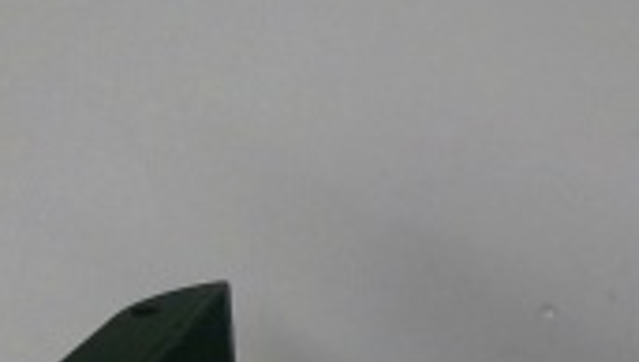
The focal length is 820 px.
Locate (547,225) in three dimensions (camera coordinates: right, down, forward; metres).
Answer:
(0.038, 0.007, 0.130)

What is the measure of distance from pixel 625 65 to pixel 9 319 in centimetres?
11.5

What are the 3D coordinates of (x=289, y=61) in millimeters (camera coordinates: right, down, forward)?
(-5, -22, 162)

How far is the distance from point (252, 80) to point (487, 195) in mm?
52

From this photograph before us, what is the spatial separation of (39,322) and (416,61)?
79 mm

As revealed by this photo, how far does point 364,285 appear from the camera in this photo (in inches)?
5.12

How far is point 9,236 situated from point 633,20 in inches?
4.69

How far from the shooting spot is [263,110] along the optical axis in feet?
0.51

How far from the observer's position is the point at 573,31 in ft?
0.50

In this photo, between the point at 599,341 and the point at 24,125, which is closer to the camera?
the point at 599,341

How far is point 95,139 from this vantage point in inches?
6.25

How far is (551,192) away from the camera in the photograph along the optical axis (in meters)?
0.13

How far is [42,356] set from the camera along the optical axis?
0.438 ft

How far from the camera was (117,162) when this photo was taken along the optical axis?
0.508ft

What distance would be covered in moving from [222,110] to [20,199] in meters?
0.04

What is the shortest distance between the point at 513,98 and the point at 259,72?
0.05 m

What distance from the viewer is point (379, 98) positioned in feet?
0.50

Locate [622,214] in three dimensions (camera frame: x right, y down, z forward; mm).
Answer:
(50, 5, 128)

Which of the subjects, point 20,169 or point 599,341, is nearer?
point 599,341

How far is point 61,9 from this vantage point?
18.2 cm
